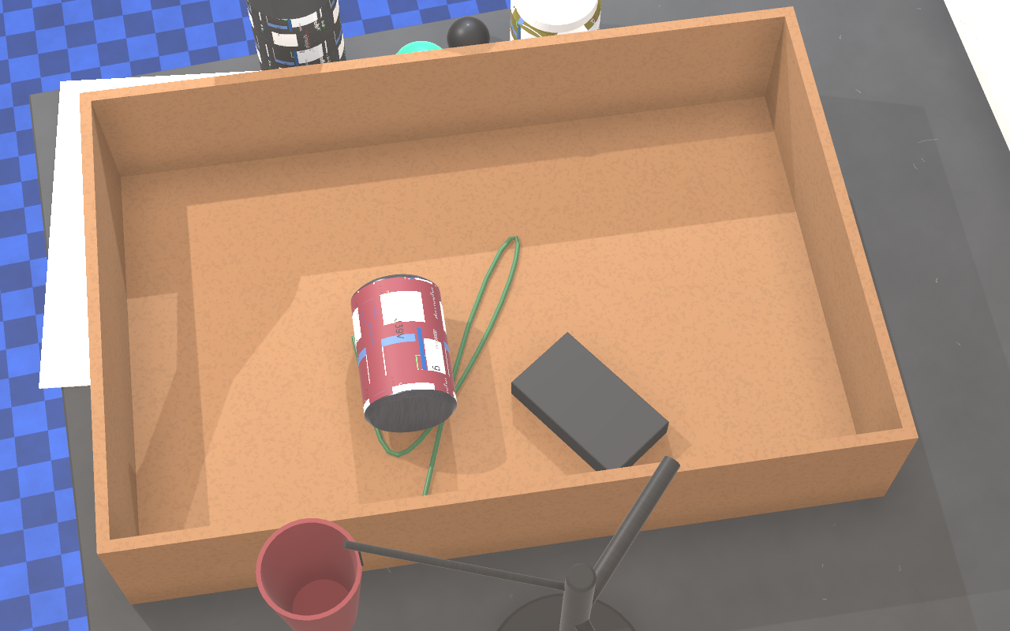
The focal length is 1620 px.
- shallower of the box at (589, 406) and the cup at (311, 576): the cup
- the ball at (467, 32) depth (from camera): 146 centimeters
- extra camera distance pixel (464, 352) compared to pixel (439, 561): 35 centimeters
